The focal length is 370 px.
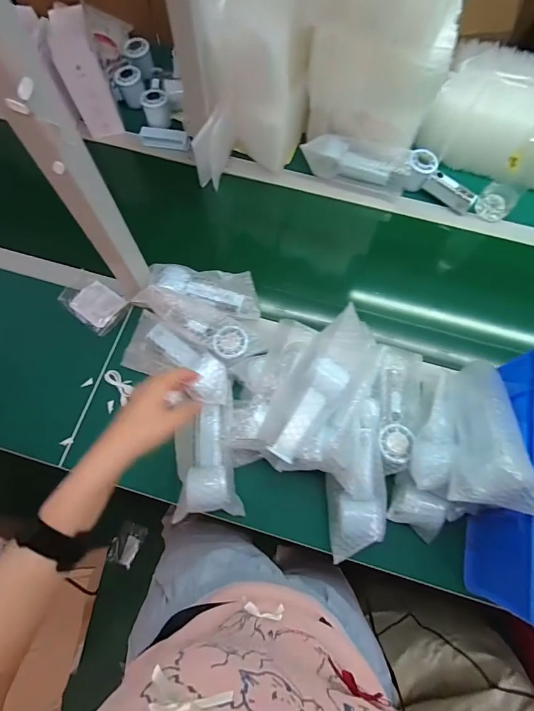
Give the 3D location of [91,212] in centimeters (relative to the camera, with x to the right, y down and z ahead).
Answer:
(-21.2, -17.3, 44.7)

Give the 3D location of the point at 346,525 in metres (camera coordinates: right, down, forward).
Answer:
(0.109, 0.235, 0.509)

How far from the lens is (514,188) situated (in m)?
0.695

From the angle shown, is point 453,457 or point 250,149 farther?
point 250,149

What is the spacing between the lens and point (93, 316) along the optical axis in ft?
2.126

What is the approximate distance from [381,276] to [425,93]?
47.2 cm

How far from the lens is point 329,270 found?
1.065 meters

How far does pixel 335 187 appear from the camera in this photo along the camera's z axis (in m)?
0.778

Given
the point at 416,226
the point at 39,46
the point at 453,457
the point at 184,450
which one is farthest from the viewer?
the point at 416,226

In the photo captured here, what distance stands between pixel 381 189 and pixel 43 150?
2.023 feet

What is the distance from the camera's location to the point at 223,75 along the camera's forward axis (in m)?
0.609

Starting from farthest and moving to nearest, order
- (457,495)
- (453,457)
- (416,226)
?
1. (416,226)
2. (453,457)
3. (457,495)

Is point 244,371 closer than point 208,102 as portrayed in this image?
Yes

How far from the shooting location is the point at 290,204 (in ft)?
3.135

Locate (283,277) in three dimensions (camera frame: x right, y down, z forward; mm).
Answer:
(47, -231, 1086)

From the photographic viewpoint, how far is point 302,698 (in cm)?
21.5

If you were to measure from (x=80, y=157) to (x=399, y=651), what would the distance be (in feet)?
3.475

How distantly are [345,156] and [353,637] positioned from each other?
0.789 meters

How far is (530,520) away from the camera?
42.1 cm

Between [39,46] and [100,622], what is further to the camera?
[100,622]

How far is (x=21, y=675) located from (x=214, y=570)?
0.688 meters

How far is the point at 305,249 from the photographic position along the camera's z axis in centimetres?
104.3

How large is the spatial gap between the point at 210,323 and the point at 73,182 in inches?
10.61
